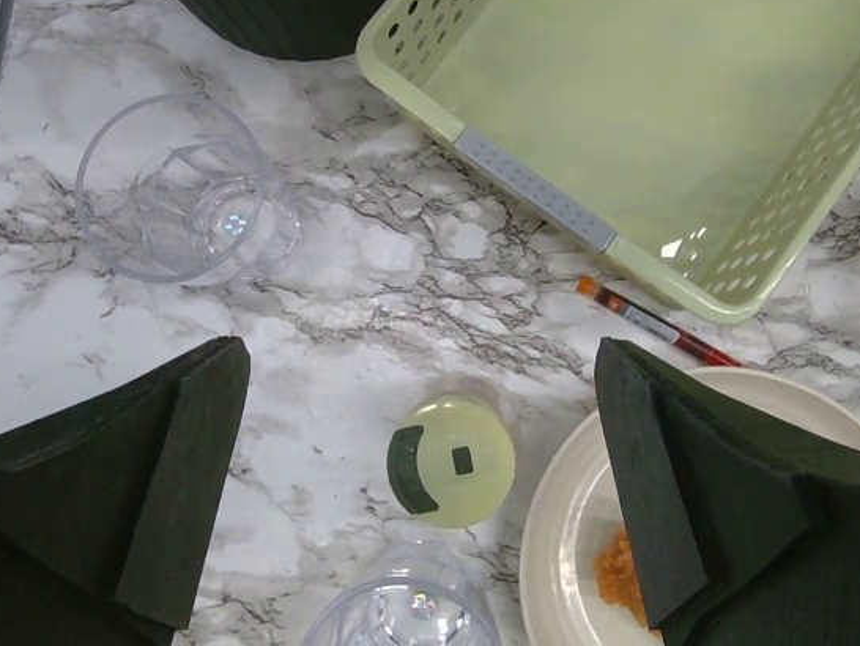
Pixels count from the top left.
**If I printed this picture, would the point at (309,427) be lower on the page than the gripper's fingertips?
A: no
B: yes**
B: yes

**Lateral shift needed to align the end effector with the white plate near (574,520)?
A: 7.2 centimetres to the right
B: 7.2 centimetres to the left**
A: 7.2 centimetres to the right

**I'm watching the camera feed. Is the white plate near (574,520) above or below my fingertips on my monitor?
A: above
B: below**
B: below

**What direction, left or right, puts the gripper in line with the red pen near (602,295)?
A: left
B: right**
B: right

